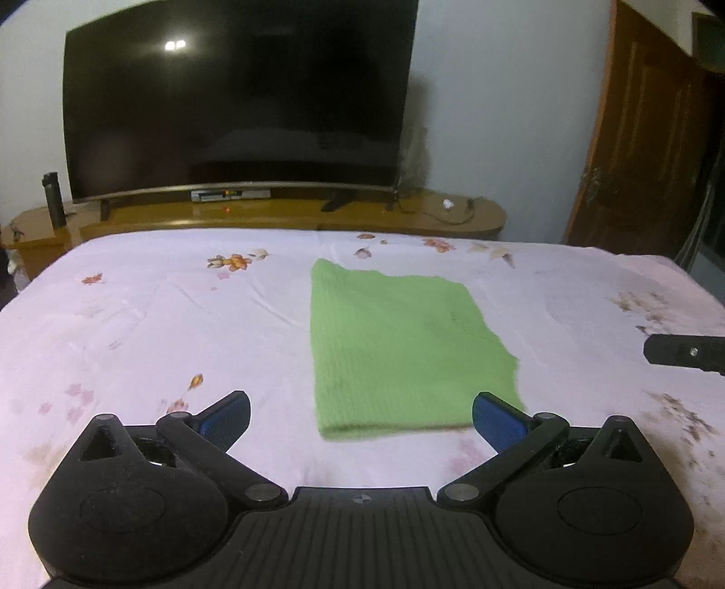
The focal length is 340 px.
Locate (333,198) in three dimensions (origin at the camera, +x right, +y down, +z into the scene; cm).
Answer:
(-9.4, -37.0, 107.4)

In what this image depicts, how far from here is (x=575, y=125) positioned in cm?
119.5

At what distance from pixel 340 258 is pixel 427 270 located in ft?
0.52

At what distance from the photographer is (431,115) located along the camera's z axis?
117.1 cm

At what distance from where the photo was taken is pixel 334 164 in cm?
101.3

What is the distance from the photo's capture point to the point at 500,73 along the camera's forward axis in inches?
41.68

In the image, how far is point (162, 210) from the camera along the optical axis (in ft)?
3.17

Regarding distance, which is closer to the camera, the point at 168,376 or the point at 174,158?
the point at 168,376

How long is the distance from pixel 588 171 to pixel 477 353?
1407mm

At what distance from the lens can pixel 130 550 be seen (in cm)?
3.5

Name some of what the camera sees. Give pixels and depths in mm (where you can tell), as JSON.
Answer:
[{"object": "dark bottle", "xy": [51, 199]}, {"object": "large dark TV", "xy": [235, 104], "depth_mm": 837}, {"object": "low wooden cabinet", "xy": [289, 217], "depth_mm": 980}, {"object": "pink flowered bedsheet", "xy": [158, 327], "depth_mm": 402}, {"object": "green knit garment", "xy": [399, 348], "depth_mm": 433}, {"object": "wooden door", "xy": [648, 135]}]

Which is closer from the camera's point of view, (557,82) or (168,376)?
(168,376)

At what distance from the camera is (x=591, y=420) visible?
0.35 meters

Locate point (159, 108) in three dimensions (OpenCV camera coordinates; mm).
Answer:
(-637, -634, 783)

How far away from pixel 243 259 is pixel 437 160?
103.9cm

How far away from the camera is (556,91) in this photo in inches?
43.13

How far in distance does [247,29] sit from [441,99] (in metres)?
0.78

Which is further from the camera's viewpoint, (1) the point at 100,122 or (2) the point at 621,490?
(1) the point at 100,122
